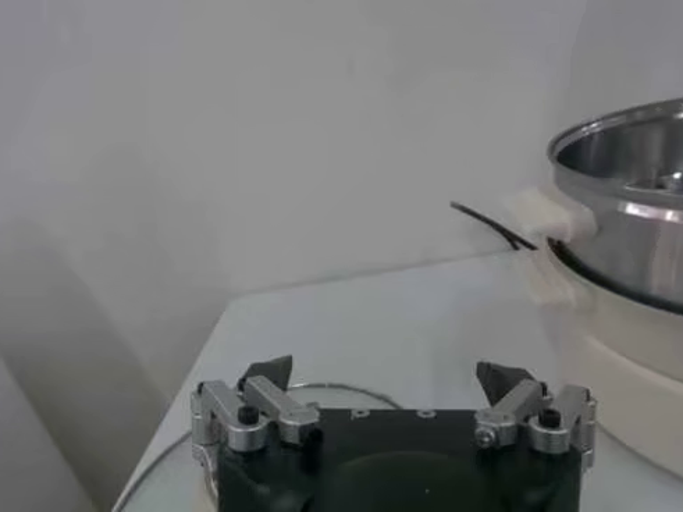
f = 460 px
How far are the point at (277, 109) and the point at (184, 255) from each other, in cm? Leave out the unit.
26.9
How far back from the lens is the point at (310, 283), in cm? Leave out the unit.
72.7
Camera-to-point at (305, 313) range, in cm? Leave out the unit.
64.5
